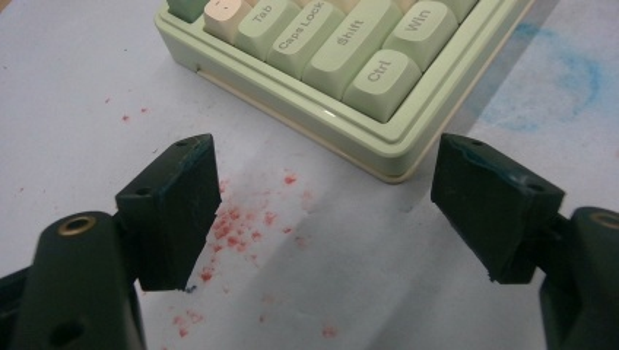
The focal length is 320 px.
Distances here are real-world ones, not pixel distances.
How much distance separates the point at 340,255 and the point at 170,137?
10.6 cm

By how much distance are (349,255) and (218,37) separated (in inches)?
4.19

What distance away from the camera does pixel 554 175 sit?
0.103m

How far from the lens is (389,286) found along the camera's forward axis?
0.343 feet

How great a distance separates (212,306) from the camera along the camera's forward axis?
119 mm

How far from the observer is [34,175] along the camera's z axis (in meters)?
0.178

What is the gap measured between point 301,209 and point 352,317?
0.043 metres

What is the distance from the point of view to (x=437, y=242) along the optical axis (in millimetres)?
106

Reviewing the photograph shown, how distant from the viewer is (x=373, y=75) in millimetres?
103

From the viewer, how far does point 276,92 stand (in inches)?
4.75

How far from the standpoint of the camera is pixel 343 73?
0.108m

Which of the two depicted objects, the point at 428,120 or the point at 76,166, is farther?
the point at 76,166

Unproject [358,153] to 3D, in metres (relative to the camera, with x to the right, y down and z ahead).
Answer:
(0.017, -0.008, 0.113)

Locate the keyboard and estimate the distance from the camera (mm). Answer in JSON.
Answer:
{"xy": [351, 69], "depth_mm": 109}

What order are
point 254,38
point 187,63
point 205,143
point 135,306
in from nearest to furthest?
point 135,306
point 205,143
point 254,38
point 187,63

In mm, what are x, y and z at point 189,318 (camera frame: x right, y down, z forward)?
(-46, 54, 120)

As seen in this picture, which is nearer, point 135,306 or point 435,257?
point 135,306
